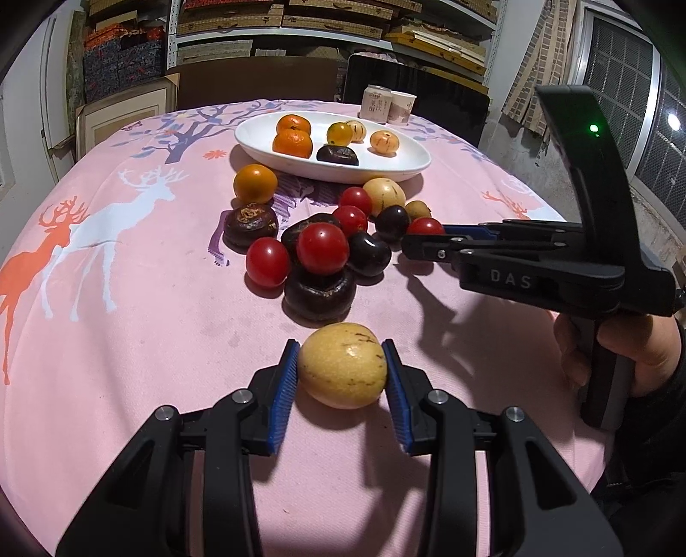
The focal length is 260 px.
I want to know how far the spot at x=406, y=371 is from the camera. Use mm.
around 94 millimeters
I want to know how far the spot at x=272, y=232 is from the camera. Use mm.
around 185 millimeters
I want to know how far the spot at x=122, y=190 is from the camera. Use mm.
around 210 millimeters
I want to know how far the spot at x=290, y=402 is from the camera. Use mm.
around 97 millimeters
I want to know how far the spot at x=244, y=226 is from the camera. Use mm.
around 175 millimeters
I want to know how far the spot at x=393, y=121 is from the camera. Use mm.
around 548 millimeters
